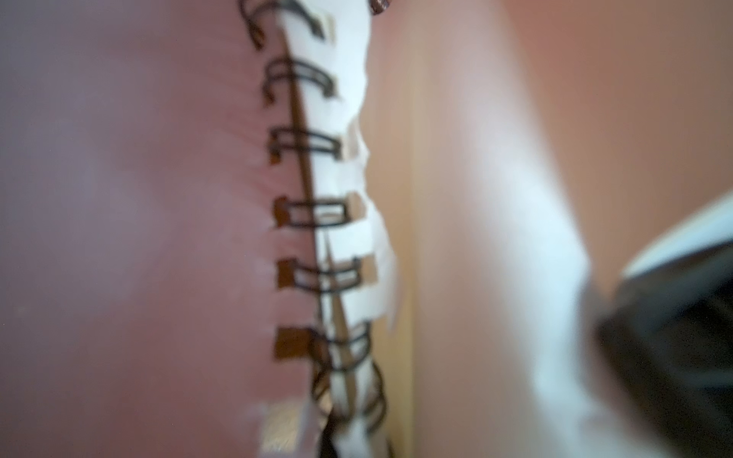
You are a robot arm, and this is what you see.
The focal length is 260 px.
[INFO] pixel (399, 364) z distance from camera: 11.9 cm
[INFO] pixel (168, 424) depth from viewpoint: 9.8 cm
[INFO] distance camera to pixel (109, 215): 10.5 cm
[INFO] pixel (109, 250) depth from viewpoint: 10.2 cm
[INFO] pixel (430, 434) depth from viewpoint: 11.0 cm
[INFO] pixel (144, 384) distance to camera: 9.7 cm
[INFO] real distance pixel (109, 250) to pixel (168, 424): 6.8 cm
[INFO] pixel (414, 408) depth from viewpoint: 11.3 cm
